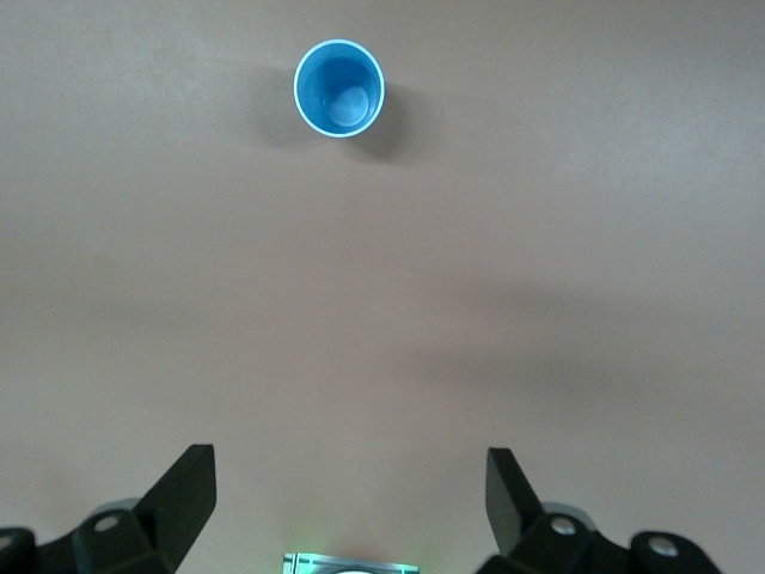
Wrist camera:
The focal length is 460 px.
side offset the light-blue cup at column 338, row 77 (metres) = 0.034 to the left
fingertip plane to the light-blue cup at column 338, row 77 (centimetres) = 34.3
